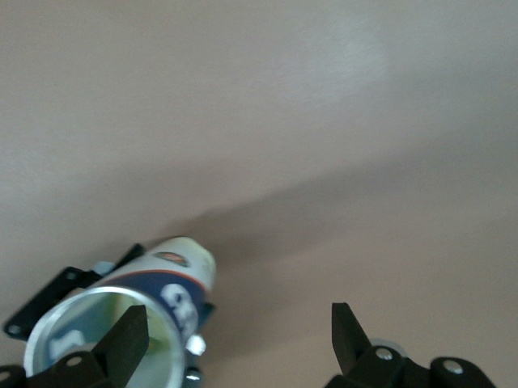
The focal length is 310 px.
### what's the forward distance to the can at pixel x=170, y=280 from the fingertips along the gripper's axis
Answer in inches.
approx. 1.7 inches

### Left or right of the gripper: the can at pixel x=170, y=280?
left

